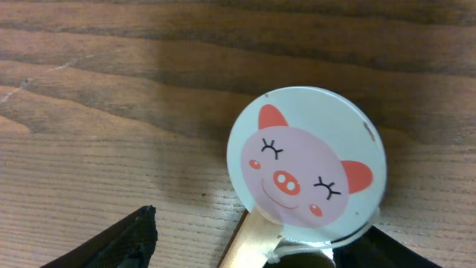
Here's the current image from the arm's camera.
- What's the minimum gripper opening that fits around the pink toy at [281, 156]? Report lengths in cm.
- Probably around 3.4cm.
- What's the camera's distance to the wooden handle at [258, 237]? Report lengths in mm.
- The depth is 84mm.
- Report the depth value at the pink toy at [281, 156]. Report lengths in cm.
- Looks like 7.2cm.
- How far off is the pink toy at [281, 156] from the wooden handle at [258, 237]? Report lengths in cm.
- approx 3.2cm
